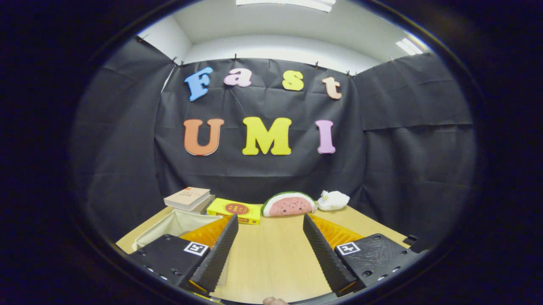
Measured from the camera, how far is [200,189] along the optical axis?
0.77 m

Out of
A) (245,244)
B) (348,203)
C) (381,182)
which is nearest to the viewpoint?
(245,244)

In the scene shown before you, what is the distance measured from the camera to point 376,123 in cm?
99.2

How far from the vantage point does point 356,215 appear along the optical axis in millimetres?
617

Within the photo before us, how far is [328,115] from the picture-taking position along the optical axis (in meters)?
1.10

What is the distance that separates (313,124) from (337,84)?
676 millimetres

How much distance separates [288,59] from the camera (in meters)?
1.09

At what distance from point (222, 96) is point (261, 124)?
17.74 inches

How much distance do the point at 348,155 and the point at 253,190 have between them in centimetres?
87.8

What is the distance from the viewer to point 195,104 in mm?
962

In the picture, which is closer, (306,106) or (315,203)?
(315,203)

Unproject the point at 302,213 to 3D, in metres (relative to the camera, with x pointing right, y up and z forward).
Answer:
(0.159, -0.395, 0.723)

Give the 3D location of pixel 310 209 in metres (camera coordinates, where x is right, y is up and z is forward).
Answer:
(0.201, -0.360, 0.705)

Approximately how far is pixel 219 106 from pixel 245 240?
1067mm

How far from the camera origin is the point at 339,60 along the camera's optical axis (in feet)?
3.93

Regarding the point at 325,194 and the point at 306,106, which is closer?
the point at 325,194

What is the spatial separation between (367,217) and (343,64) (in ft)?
6.27

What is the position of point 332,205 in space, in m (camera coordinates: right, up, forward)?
(0.330, -0.335, 0.695)

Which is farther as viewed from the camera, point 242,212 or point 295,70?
point 295,70

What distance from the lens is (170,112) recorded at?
89.9cm

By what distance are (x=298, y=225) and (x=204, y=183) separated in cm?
74.4

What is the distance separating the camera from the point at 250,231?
518 millimetres

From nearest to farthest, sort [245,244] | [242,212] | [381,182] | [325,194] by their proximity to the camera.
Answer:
[245,244] → [242,212] → [325,194] → [381,182]
